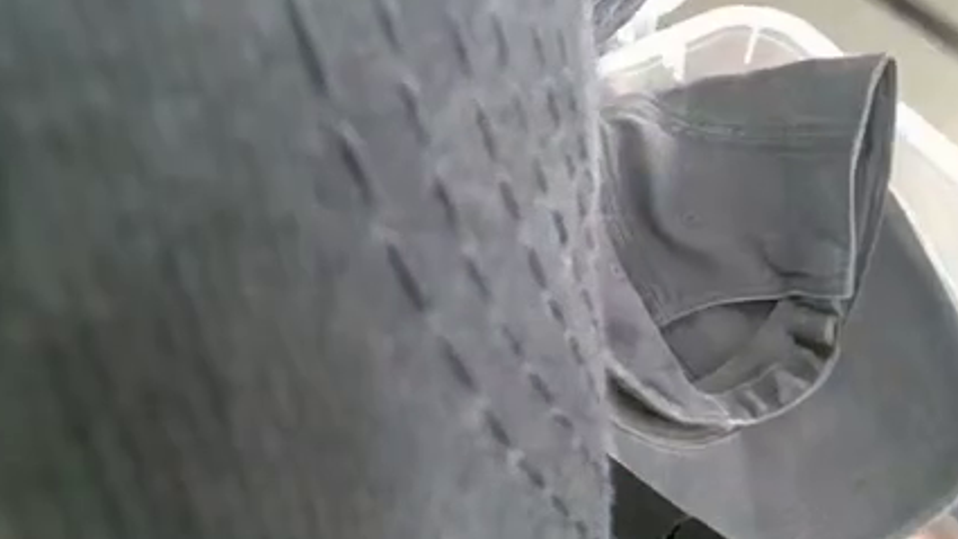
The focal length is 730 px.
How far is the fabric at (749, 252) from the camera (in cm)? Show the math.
Physical span ~ 14.6 cm
Endpoints: (749, 73), (749, 422)
Apparent span = 422 - 73 = 349 px
Distance from the camera = focal length * physical span / apparent span = 730 * 14.6 / 349 = 30.5 cm
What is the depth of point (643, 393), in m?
0.294
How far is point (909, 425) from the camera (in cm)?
26.6
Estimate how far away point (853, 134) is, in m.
0.263
